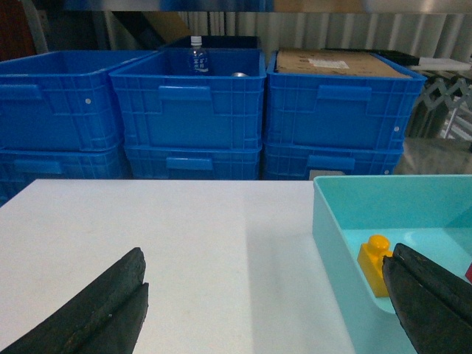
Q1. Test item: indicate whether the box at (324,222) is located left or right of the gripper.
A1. Right.

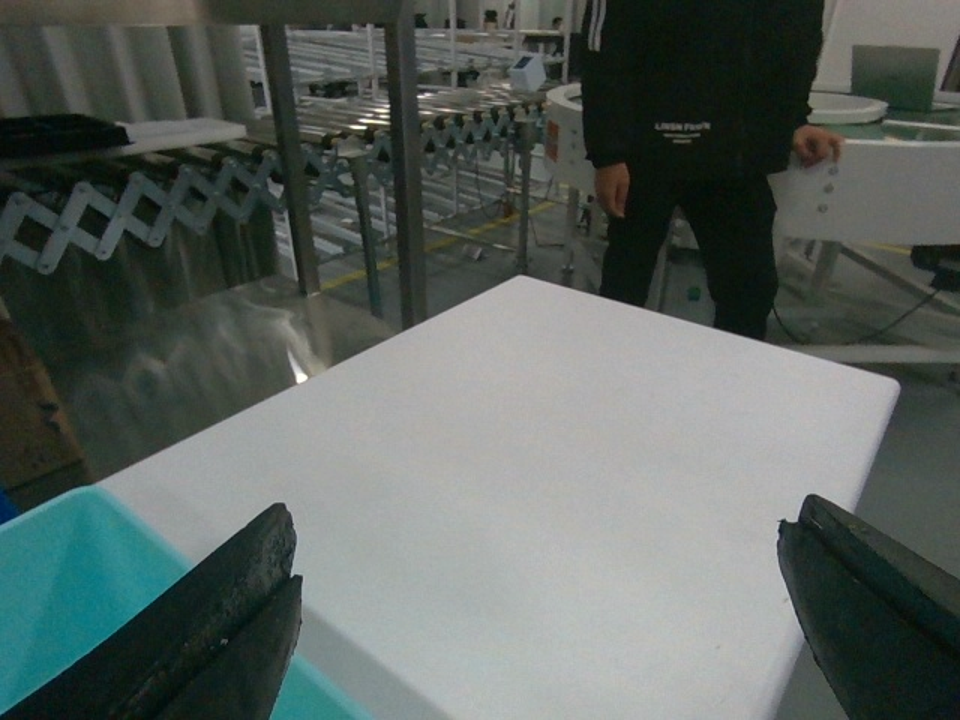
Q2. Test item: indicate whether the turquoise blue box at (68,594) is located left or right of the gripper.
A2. Left.

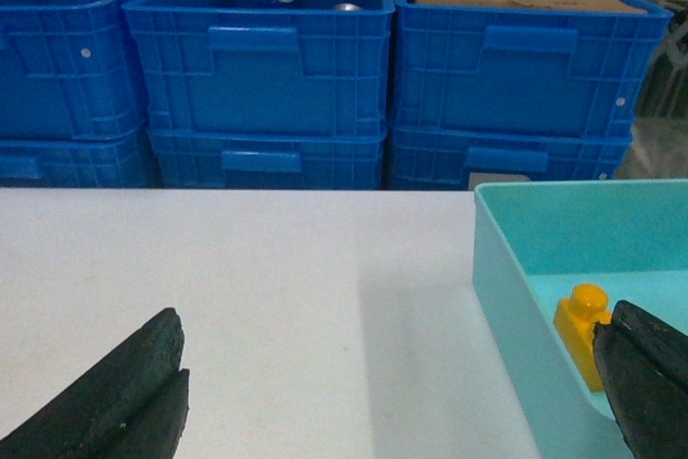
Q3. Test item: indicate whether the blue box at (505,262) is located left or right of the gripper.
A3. Right.

